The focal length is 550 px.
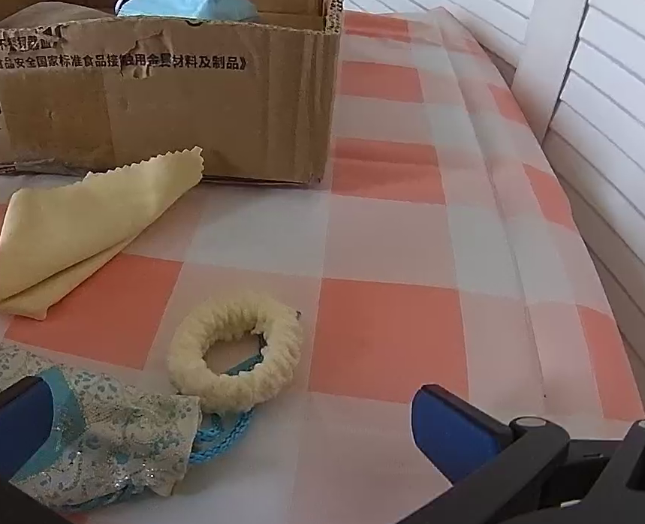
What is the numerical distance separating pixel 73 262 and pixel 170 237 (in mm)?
43

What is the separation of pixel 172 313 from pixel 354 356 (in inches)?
2.68

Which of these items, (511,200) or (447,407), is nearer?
(447,407)

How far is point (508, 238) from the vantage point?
0.833ft

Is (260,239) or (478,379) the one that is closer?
(478,379)

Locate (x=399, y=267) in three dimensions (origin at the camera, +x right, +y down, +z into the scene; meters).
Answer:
(0.032, 0.002, 0.230)

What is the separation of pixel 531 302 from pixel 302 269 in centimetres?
9.7

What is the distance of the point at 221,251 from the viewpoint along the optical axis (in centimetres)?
22.8

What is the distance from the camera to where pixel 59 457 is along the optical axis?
0.448 feet

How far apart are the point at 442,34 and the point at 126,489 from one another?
1.472ft

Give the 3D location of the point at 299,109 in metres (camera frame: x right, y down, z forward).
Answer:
(-0.008, -0.064, 0.228)

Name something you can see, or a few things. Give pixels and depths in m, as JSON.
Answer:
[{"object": "cream scrunchie", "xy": [235, 350], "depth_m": 0.190}, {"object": "patterned blue fabric", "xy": [103, 444], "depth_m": 0.140}]

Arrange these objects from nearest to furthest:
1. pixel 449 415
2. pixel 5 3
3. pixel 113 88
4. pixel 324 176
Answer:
pixel 449 415 → pixel 113 88 → pixel 324 176 → pixel 5 3

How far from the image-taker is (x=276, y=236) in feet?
0.78

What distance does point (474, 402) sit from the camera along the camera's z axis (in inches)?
7.19

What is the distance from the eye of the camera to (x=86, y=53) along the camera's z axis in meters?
0.21

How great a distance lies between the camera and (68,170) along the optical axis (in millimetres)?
249

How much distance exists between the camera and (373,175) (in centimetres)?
27.7
